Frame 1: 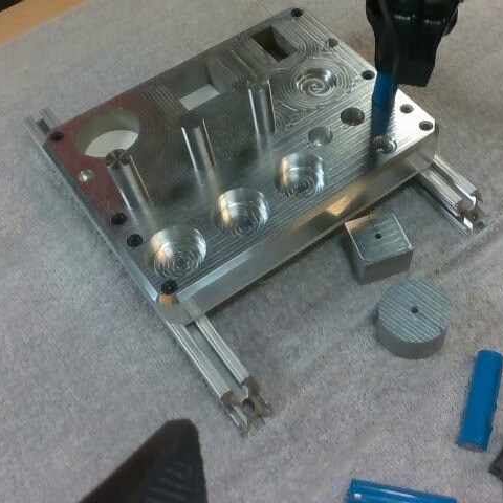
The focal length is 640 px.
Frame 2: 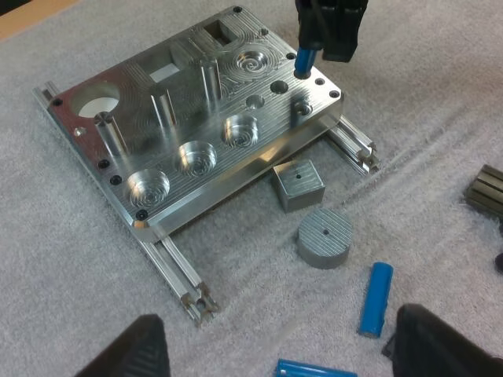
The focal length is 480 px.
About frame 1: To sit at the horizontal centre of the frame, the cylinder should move left.
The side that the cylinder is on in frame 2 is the right.
